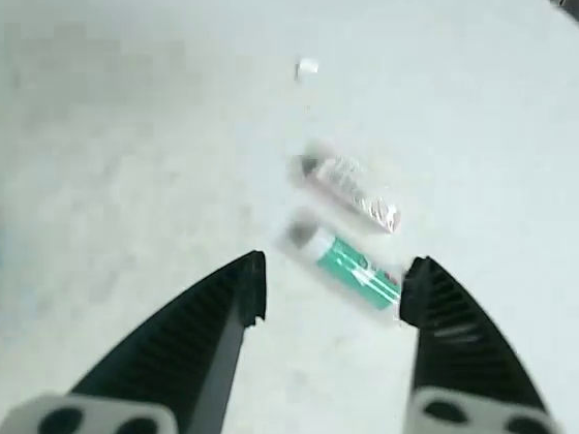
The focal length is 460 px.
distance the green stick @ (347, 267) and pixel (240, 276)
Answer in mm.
I get 143 millimeters.

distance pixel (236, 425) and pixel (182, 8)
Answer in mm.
I get 234 millimeters.

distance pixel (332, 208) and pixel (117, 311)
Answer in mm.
I get 130 millimeters.

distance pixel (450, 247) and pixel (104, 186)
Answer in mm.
I get 207 millimeters.

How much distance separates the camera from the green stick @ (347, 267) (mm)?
259 millimeters, roughly.

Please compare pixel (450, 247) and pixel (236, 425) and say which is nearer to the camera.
The nearer one is pixel (236, 425).

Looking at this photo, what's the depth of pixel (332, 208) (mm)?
It's about 276 millimeters away.

